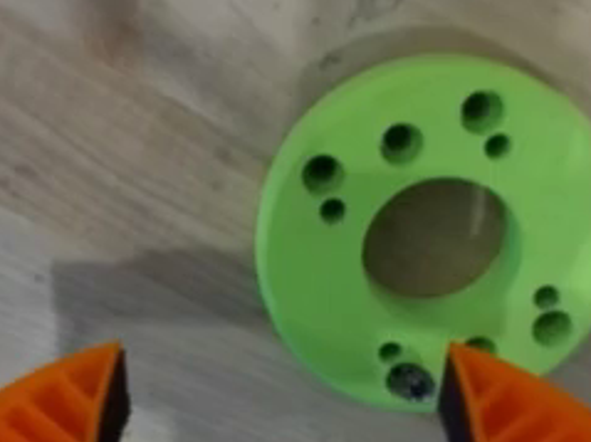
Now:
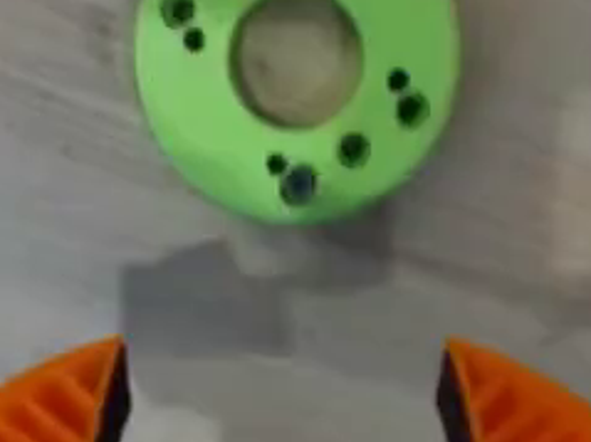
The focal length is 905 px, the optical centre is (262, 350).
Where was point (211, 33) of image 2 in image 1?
[354, 207]
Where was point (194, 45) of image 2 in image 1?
[330, 215]
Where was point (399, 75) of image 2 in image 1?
[548, 291]
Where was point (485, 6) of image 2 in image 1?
out of view
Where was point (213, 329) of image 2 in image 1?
out of view
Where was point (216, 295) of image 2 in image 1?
out of view
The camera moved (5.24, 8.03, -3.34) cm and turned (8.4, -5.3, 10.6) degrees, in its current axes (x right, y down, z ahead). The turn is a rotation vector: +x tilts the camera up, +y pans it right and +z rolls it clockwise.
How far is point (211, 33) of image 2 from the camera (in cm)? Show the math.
In image 1: (354, 207)
Lens distortion: small
Without the rotation = (354, 207) rotated by (-8.4, 5.3, -10.6) degrees = (422, 317)
Shift in y = 317 - 33 = 284 px
Pixels from centre = 317 - 350 = -33 px
Depth = (focal length · move down - pixels from centre · move ahead) / shift = (905 · 8.03 - (-33) · (-3.34)) / 284 = (7267.15 - 110.22) / 284 = 7156.93 / 284 = 25.2 cm
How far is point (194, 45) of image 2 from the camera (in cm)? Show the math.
In image 1: (330, 215)
Lens distortion: small
Without the rotation = (330, 215) rotated by (-8.4, 5.3, -10.6) degrees = (399, 329)
Shift in y = 329 - 45 = 284 px
Pixels from centre = 329 - 350 = -21 px
Depth = (focal length · move down - pixels from centre · move ahead) / shift = (905 · 8.03 - (-21) · (-3.34)) / 284 = (7267.15 - 70.14) / 284 = 7197.01 / 284 = 25.3 cm
